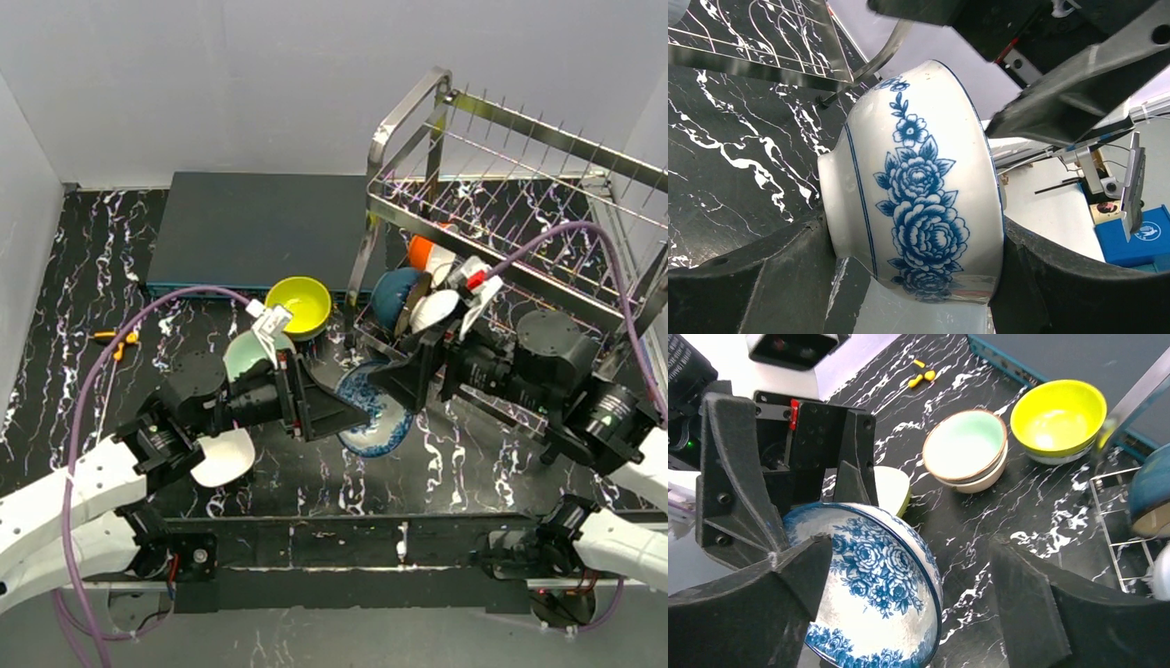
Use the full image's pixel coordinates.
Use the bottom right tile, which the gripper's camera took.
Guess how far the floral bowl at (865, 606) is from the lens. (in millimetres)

Roughly 217 millimetres.

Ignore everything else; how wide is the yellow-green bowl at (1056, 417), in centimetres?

Something like 11.7 centimetres.

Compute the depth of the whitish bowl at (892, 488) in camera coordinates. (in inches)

Close to 18.7 inches.

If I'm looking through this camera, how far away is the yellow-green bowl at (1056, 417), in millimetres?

427 millimetres.

